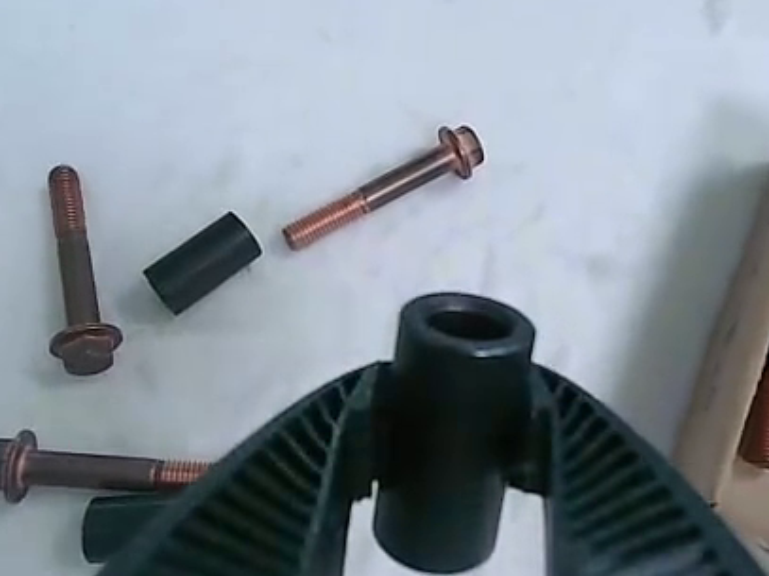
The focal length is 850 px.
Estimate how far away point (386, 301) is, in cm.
29.5
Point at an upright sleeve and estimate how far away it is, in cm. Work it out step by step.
Pixel: (458, 480)
Opposite edges: (436, 572), (475, 295)
Size in pixels = sqrt((475 - 436)**2 + (572 - 295)**2) = 280 px
Actual size ~ 4.4 cm
Distance = focal length * actual size / size in pixels = 850 * 4.4 / 280 = 13.4 cm
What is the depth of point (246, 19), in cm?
35.0
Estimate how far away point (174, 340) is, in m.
0.283
